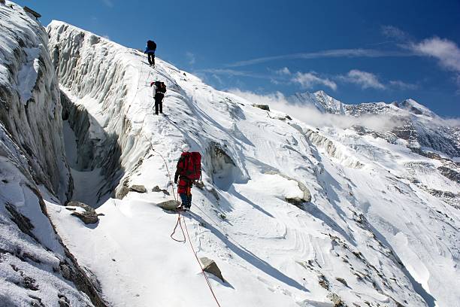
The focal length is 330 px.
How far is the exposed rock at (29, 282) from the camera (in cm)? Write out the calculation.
Edges: (22, 275), (38, 289)
Actual size ≈ 26.8 cm
Apparent size = √((38 − 22)² + (289 − 275)²) = 21 px
Distance = focal length × actual size / apparent size = 330 × 26.8 / 21 = 421.1 cm
